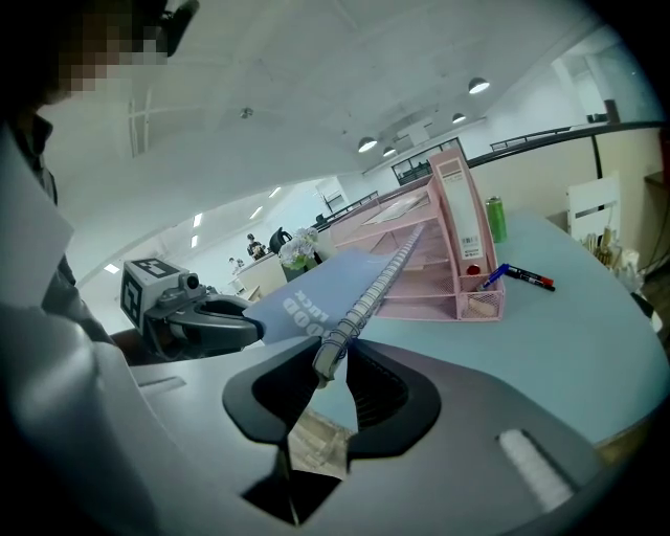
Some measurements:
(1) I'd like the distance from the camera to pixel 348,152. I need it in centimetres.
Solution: 442.5 centimetres.
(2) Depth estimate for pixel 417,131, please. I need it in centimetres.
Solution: 428.0 centimetres.
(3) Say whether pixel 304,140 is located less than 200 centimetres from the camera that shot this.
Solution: No.
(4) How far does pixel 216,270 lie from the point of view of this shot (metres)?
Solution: 5.062 metres.
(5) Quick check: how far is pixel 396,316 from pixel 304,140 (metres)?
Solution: 4.189 metres.
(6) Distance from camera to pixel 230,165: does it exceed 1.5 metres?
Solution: Yes.
